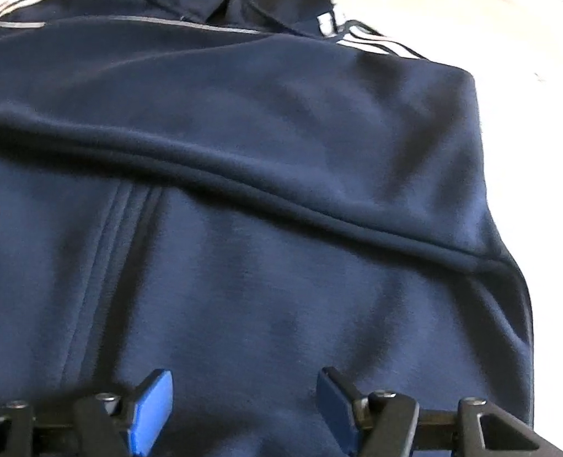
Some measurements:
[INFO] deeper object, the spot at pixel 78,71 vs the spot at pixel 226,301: the spot at pixel 78,71
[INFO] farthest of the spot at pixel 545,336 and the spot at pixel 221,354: the spot at pixel 545,336
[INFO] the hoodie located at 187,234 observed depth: 21.0cm
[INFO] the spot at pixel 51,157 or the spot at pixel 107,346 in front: the spot at pixel 107,346
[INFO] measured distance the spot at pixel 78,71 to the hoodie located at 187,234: 17.0cm
